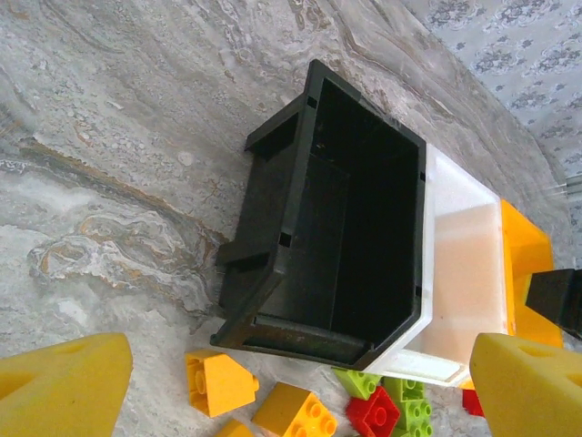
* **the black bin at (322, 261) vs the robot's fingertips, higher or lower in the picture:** Higher
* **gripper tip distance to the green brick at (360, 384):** 21 centimetres
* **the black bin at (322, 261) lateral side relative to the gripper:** Right
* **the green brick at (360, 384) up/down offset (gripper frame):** 16 centimetres down
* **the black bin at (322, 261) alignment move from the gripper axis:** 2 centimetres right / 9 centimetres down
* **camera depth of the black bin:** 30 centimetres
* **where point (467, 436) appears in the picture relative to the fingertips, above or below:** Below
